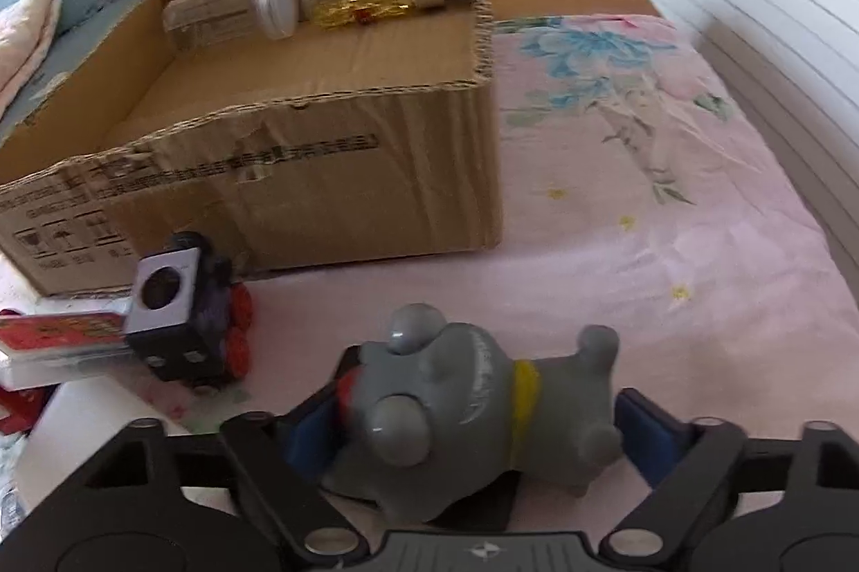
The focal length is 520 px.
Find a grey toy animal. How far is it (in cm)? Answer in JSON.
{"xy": [442, 411], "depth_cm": 10.4}
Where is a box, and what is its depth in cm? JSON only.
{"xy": [354, 143], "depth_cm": 15.2}
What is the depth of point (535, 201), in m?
0.22
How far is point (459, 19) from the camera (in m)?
0.31
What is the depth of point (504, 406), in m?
0.11
